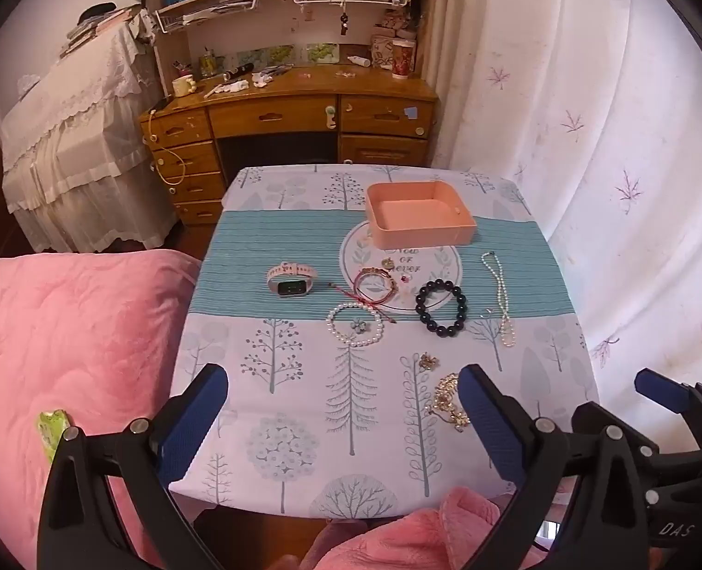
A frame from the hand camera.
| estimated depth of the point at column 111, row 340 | 45.6 centimetres |
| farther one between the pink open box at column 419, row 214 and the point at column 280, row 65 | the point at column 280, row 65 |
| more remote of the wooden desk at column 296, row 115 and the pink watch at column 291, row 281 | the wooden desk |
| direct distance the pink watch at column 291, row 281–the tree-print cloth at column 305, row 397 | 15.6 centimetres |
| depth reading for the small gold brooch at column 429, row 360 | 34.7 centimetres |
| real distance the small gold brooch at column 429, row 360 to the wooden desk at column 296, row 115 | 89.6 centimetres |
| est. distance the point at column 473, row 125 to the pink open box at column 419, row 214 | 35.5 centimetres |
